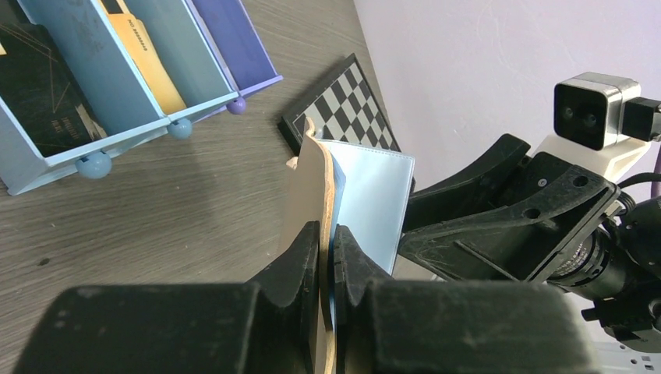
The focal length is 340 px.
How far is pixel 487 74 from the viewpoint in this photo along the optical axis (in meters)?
0.70

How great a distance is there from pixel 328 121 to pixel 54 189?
1.166 feet

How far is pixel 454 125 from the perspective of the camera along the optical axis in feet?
2.44

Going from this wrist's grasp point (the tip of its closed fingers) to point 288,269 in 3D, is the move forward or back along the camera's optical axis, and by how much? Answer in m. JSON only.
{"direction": "back", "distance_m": 0.059}

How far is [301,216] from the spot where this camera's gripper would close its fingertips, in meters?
0.01

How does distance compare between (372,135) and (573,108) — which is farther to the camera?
(372,135)

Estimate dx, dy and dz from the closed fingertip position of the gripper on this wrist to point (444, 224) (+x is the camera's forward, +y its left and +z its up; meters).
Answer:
(0.050, -0.071, -0.004)

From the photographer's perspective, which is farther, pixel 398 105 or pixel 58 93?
pixel 398 105

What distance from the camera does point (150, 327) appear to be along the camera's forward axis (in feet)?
0.10

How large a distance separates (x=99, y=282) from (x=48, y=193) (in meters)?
0.07

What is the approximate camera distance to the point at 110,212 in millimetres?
249

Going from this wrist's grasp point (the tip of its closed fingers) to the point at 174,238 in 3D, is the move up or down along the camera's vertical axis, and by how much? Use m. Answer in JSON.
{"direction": "down", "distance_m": 0.025}

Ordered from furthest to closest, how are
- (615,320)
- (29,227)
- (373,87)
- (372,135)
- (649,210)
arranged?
(373,87) > (372,135) > (615,320) > (649,210) > (29,227)

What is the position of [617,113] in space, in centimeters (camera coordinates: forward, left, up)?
(20.4, -17.6, 4.5)

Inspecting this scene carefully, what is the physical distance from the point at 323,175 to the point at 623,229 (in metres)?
0.24

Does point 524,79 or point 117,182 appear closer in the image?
point 117,182

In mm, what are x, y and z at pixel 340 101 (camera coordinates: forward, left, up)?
(559, -16, 143)

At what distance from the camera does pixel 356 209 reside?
0.16 m

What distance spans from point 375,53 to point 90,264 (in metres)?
0.74

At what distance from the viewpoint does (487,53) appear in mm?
694

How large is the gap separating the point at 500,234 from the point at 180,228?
0.25 metres

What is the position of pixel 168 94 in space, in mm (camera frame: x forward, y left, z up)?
(281, 136, 78)

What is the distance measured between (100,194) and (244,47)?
194 millimetres

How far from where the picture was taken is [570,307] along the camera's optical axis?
0.106ft

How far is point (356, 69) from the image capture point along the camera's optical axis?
64.7 cm

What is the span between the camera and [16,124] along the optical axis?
0.520 feet

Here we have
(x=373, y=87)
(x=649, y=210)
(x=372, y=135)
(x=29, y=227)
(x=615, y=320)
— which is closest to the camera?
(x=29, y=227)
